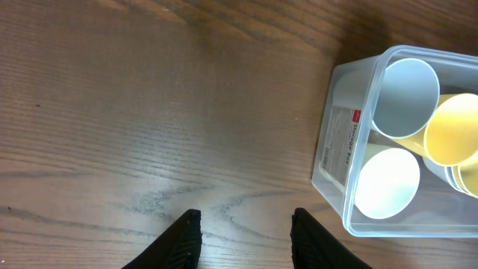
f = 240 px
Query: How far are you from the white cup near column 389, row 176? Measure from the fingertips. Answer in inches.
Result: About 8.5in straight-line.
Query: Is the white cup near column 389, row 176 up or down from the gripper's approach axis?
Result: You'd move down.
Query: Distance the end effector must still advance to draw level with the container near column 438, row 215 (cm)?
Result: About 22.3cm.
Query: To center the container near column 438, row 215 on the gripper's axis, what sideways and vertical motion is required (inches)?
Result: You'd move 12.7in to the right and 8.5in down.
